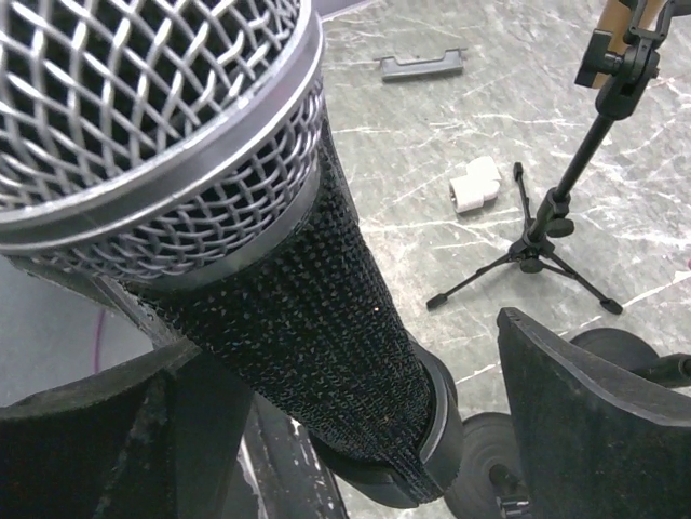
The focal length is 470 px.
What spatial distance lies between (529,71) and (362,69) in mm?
216

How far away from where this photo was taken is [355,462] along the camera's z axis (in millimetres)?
146

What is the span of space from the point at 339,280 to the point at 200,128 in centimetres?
4.0

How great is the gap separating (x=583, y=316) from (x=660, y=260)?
110 millimetres

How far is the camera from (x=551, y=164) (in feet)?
1.73

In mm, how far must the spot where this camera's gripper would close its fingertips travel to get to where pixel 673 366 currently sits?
287

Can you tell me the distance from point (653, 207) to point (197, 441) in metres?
0.55

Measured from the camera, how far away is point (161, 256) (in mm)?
66

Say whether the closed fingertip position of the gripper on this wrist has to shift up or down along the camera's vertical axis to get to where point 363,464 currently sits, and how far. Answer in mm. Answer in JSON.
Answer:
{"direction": "down", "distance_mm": 45}

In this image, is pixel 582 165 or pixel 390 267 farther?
pixel 390 267

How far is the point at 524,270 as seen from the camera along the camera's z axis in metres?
0.45

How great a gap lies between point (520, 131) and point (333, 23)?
0.982 feet

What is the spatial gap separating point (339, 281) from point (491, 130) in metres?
0.53

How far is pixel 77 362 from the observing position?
53.6cm

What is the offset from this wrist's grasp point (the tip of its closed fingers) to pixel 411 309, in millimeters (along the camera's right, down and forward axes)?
(61, 36, 351)

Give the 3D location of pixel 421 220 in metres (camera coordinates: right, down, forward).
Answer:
(0.088, -0.045, 0.532)

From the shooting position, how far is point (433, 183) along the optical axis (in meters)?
0.54

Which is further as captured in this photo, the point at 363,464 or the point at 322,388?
the point at 363,464

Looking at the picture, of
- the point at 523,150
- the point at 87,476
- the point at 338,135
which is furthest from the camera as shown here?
the point at 338,135

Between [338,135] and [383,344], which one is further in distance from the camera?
[338,135]

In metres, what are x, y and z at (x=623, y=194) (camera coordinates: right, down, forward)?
(0.319, -0.075, 0.503)

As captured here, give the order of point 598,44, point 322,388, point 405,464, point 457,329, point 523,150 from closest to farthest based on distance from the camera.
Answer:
point 322,388 < point 405,464 < point 598,44 < point 457,329 < point 523,150

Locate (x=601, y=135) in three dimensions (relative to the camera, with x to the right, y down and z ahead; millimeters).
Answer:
(154, -75, 265)

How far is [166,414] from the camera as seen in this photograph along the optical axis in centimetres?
9.1

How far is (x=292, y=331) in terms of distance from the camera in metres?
0.09

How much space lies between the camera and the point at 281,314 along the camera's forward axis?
8.3cm

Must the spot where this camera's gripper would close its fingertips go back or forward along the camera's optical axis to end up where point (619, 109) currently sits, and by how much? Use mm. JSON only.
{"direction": "forward", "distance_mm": 83}
